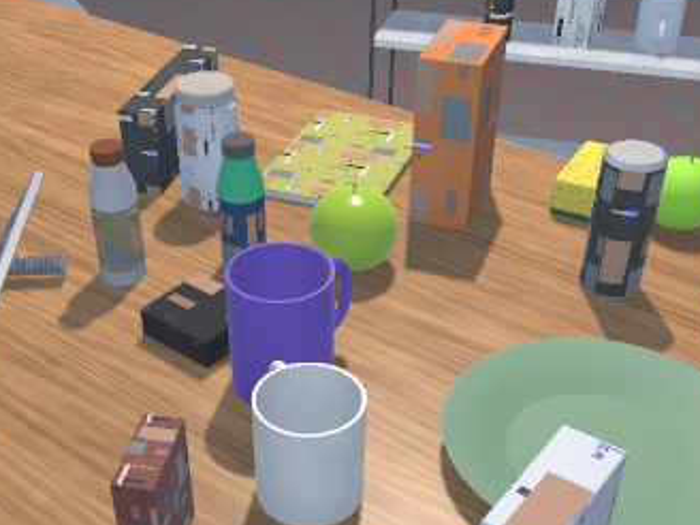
does the plate seen at (626, 404) exceed 400 millimetres in distance from the camera
Yes

In this image, which is closer: the surface at (547, 348) or the surface at (412, 186)?
The surface at (547, 348)

What's the camera depth reading for the surface at (564, 419)?
~816 millimetres

What distance is there between the plate seen at (626, 404) and the surface at (547, 348)?
~77 millimetres

In three-dimensional space, how far apart are the surface at (412, 186) and the box seen at (455, 122)?
~83 millimetres

Identify the one closer to the camera: the surface at (417, 105) or the surface at (348, 139).
The surface at (417, 105)

distance from camera to the box seen at (455, 122)?
~1000 millimetres

